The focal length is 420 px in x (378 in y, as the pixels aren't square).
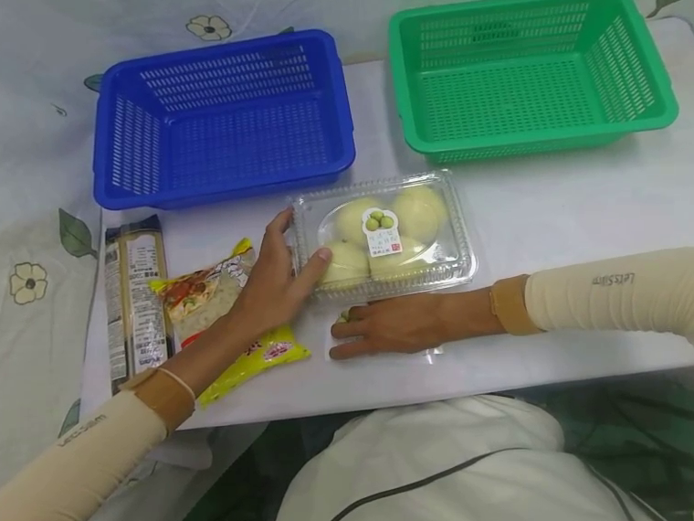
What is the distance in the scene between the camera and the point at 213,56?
63.8 centimetres

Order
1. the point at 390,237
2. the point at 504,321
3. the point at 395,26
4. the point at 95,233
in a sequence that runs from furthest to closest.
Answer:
1. the point at 95,233
2. the point at 395,26
3. the point at 390,237
4. the point at 504,321

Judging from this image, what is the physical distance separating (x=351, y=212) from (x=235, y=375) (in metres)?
0.276

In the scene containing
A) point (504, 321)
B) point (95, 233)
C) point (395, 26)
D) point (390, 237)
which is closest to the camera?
point (504, 321)

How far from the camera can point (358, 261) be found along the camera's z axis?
530mm

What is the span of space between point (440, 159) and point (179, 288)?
41.7 cm

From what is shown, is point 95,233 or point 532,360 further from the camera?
point 95,233

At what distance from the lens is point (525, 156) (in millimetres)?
594

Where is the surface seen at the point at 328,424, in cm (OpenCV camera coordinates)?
(-2.6, 27.2, 64.3)

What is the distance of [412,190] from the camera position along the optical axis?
533 mm

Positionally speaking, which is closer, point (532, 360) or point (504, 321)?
point (504, 321)

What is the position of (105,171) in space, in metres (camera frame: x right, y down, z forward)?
(-0.318, -0.132, 0.574)

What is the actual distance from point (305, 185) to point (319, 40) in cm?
24.3

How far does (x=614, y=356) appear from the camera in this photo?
520 millimetres

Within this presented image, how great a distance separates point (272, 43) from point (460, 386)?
1.995 feet

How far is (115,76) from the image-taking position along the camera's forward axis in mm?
623

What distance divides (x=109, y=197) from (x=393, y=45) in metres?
0.447

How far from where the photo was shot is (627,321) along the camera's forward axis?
0.324m

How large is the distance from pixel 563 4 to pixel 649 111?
226 millimetres

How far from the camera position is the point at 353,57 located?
2.243 feet

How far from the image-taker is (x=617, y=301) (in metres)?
0.322

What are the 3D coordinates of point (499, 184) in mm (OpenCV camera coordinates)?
(225, -125, 596)

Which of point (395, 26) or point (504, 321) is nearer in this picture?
point (504, 321)
